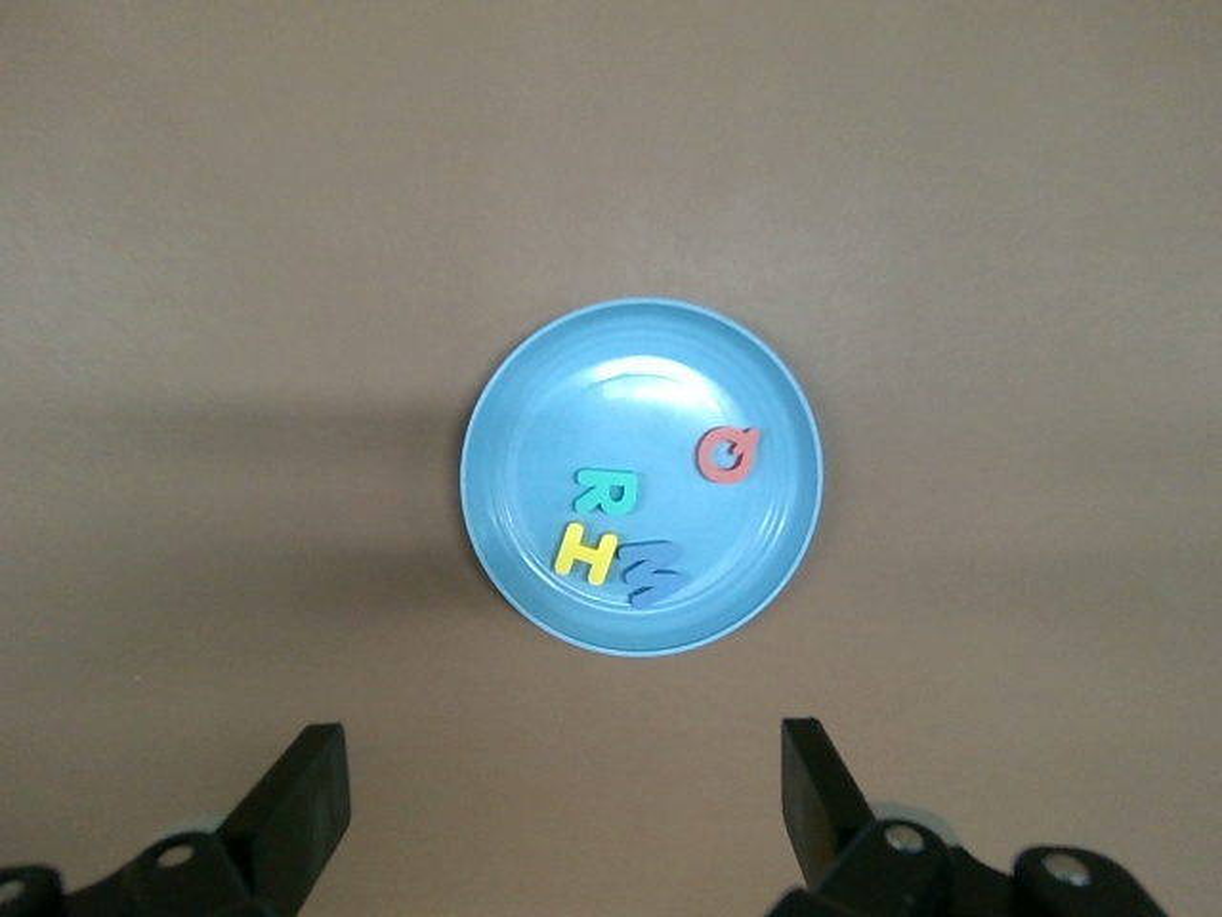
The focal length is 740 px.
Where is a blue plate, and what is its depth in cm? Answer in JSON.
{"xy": [642, 457], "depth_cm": 41.9}
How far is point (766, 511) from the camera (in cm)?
42.2
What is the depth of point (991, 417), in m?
0.432
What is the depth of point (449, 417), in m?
0.415
